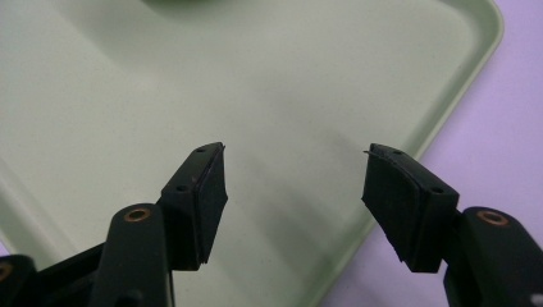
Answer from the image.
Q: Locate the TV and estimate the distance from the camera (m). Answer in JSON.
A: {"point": null, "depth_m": null}
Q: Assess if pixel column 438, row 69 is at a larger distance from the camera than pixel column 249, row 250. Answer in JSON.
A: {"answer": true}
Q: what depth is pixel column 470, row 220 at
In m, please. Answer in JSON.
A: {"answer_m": 0.066}
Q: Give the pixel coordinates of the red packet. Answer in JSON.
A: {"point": null}
